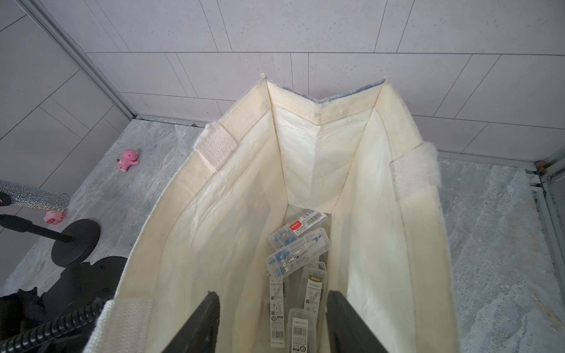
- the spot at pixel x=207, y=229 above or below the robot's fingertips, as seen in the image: Above
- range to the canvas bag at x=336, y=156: 273 millimeters
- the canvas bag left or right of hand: Right
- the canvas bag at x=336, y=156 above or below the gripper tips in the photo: Above
